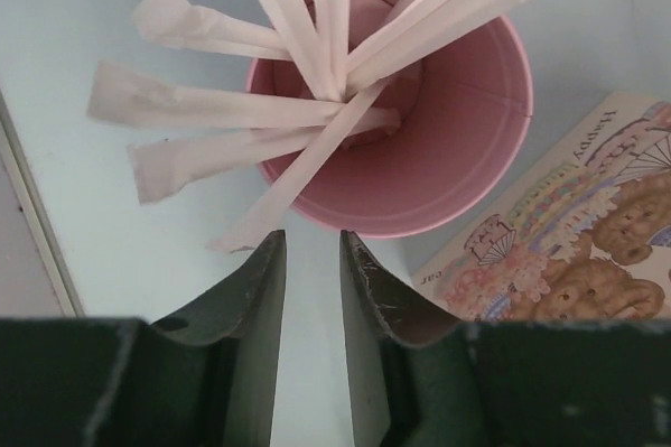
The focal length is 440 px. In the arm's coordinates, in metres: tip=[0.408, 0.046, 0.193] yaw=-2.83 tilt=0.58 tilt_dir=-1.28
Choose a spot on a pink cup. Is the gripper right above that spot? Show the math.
Pink cup: pixel (400, 184)
Spot straight below the gripper: (310, 203)
Offset right in the image ≈ 0.045 m
Offset up in the image ≈ -0.005 m (measured in the arm's xy plane; from this camera angle, the point appears above the landing spot)
Image right, in the arm's axes = (cos(yaw), sin(yaw)) = (cos(-2.83), sin(-2.83)) = (-0.952, -0.307)
Image up, in the arm's axes = (-sin(yaw), cos(yaw)) = (0.307, -0.952)
Move = offset right × image right + offset up × image up = 0.045 × (-0.952, -0.307) + (-0.005) × (0.307, -0.952) = (-0.044, -0.009) m
Target = tip + move = (0.408, 0.046) + (-0.044, -0.009) = (0.364, 0.037) m
Length of the move = √((-0.044)² + (-0.009)²) = 0.045 m
Lined up (within 0.02 m)? 0.045 ≥ 0.02, so no
